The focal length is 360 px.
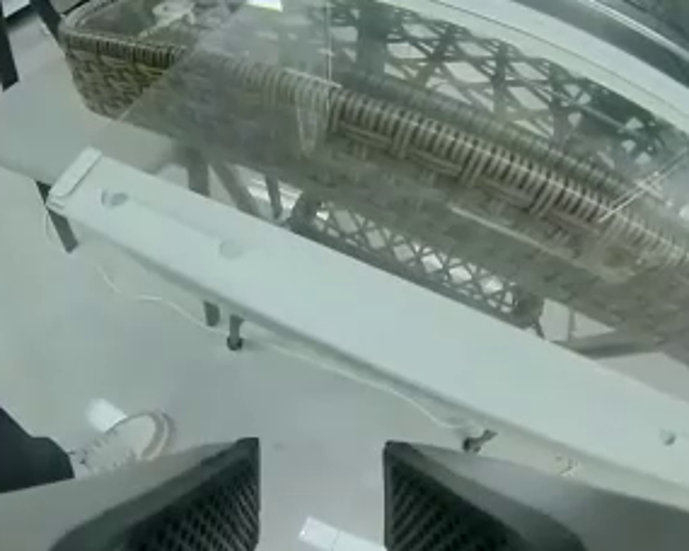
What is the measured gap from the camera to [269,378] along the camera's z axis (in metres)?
0.748

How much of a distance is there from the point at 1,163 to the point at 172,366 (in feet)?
1.688

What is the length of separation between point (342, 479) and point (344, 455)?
48 millimetres

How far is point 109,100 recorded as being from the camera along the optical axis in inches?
8.31

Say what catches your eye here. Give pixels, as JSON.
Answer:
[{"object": "white handle bar", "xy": [388, 303]}]

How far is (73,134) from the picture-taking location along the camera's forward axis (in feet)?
1.396

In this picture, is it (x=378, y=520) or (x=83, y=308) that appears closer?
(x=378, y=520)

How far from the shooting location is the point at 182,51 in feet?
0.561

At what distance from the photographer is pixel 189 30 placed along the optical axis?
0.687ft

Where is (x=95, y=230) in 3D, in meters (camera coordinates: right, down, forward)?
(-0.091, -0.016, 0.117)

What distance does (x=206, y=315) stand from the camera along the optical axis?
2.570 ft

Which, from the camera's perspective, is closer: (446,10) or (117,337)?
(446,10)

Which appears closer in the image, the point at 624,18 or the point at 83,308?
the point at 624,18

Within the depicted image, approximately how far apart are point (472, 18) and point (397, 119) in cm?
10.6

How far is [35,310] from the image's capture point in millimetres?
753

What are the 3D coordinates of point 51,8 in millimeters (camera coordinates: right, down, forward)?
(-567, -527, 491)

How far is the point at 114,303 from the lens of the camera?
0.786 m

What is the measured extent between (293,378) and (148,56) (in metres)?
0.674
